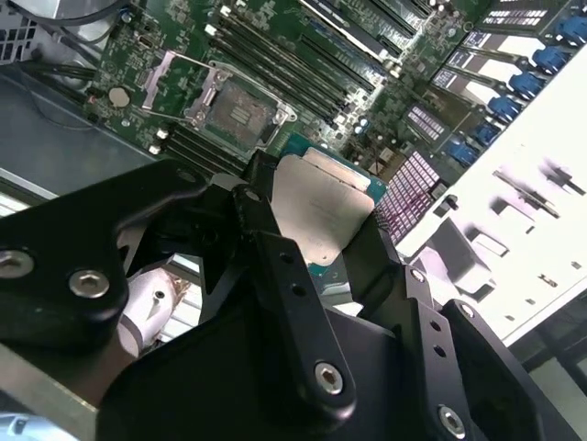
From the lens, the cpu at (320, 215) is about 14.9 cm away.
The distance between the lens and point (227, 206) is 11.3 cm.
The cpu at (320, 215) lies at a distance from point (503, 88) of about 20.6 cm.
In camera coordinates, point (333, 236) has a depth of 15.4 cm.
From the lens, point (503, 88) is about 26.3 cm away.
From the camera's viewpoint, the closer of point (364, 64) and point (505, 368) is point (505, 368).
